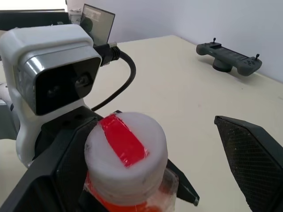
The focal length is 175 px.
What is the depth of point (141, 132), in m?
0.088
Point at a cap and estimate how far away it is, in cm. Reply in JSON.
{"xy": [125, 152], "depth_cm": 8.0}
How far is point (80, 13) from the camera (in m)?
1.031
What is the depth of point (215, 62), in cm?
58.0
